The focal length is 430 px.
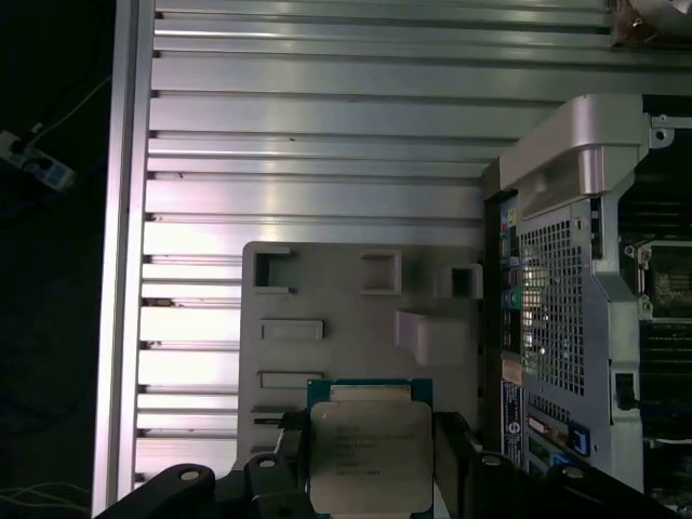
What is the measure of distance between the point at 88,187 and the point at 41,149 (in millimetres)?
174

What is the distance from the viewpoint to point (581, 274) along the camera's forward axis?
10.30 inches

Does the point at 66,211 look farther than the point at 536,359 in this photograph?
Yes

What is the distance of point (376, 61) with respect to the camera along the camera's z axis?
416 millimetres

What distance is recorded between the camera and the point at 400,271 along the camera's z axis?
35.8 cm

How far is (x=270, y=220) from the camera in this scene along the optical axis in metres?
0.402

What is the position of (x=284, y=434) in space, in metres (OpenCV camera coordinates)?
(-0.019, 0.052, 0.130)

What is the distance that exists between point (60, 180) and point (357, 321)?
118.2cm

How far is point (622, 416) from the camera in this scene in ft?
0.756

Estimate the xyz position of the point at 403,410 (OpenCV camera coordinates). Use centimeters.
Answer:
(2.0, 4.9, 14.5)

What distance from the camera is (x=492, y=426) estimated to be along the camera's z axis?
0.381 m

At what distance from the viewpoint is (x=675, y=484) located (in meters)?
0.377

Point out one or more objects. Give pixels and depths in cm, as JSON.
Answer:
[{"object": "grey moulded tray", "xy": [323, 291], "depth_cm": 39.2}, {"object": "computer case", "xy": [563, 249], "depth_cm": 28.3}, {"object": "cpu", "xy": [363, 454], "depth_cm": 14.3}]

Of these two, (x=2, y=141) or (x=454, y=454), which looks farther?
(x=2, y=141)

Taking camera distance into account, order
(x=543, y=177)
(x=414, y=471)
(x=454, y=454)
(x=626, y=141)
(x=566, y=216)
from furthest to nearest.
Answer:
1. (x=543, y=177)
2. (x=566, y=216)
3. (x=626, y=141)
4. (x=414, y=471)
5. (x=454, y=454)

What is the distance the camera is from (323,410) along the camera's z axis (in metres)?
0.144

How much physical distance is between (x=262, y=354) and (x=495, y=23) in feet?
1.294

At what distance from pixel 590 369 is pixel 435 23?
0.351 m
